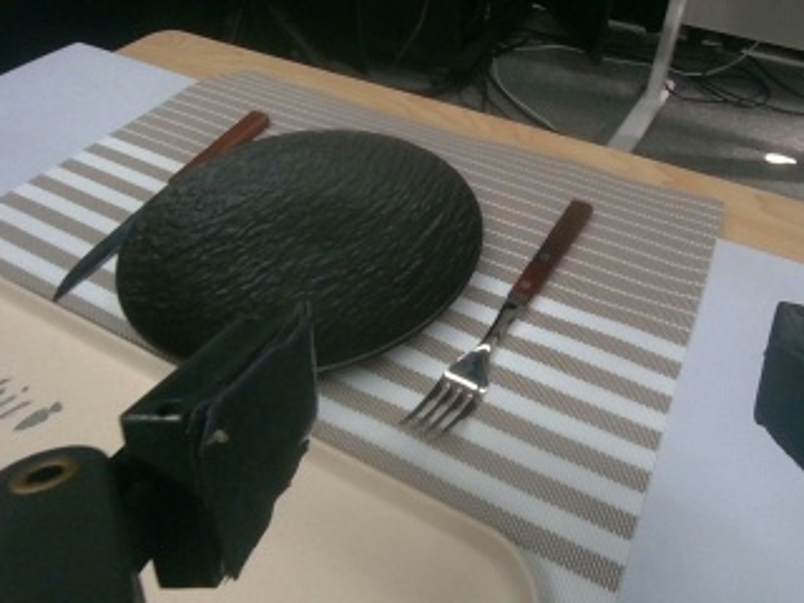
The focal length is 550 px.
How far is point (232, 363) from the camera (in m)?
0.071
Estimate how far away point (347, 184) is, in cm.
36.8
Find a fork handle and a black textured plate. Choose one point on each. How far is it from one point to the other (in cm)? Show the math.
Fork handle: pixel (574, 219), depth ~ 35.4 cm
Black textured plate: pixel (327, 219), depth ~ 34.9 cm
Gap across the image ~ 15.8 cm
Depth gap = 35.4 - 34.9 = 0.5 cm
Straight-line distance = sqrt(gap across the image**2 + depth gap**2) = sqrt(15.8**2 + 0.5**2) = 15.8 cm
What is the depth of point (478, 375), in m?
0.284
